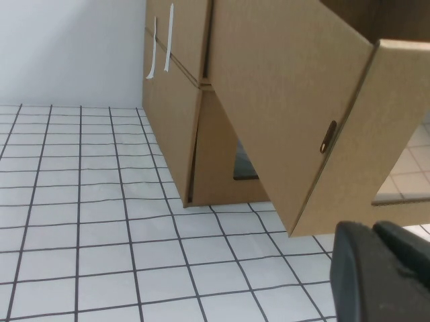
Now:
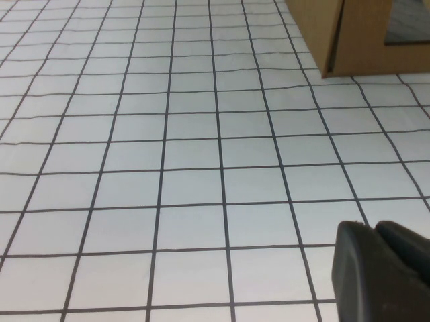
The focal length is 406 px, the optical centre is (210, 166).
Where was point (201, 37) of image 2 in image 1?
[69, 166]
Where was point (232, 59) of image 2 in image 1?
[98, 189]
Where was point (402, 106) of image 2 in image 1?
[251, 233]
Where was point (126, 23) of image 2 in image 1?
out of view
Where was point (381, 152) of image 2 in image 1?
[234, 281]
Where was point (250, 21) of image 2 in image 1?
[119, 151]
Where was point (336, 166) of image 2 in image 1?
[192, 299]
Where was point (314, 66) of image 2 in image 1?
[177, 196]
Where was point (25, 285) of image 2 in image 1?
out of view
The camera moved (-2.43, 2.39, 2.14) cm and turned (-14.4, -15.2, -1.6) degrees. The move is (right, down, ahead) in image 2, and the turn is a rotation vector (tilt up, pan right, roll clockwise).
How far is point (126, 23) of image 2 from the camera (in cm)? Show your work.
In image 1: out of view, so can't triangulate
Depth ≈ 52.4 cm
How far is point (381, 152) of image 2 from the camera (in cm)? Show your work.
In image 1: (234, 281)
Lens distortion: small
With the camera's turn undone = (234, 281) rotated by (14.4, 15.2, 1.6) degrees = (342, 181)
Disparity in x = 342 - 381 = -39 px
Pixels from centre = 342 - 210 = 132 px
Depth = (focal length * move right - pixels from centre * move ahead) / disparity = (406 * (-2.43) - 132 * 2.14) / (-39) = (-986.58 - 282.48) / (-39) = -1269.06 / (-39) = 32.5 cm
